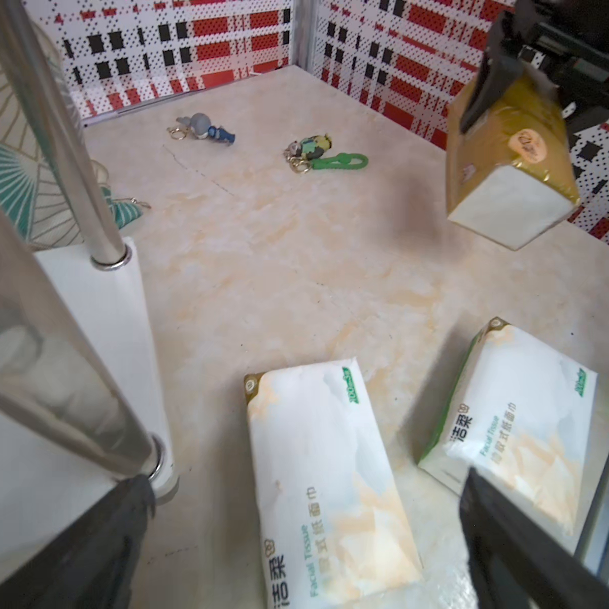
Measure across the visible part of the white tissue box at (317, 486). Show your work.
Physical span ≈ 8.5 cm
Endpoints: (256, 495), (393, 475)
Span in pixels = √((393 - 256)² + (495 - 475)²) = 138 px
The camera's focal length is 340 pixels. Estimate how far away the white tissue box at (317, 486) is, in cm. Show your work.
Depth = focal length × physical span / span in pixels = 340 × 8.5 / 138 = 20.9 cm
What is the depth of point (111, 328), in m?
0.242
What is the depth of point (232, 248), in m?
0.389
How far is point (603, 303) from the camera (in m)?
0.402
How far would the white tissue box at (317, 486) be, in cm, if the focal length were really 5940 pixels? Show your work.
Depth = focal length × physical span / span in pixels = 5940 × 8.5 / 138 = 365.9 cm
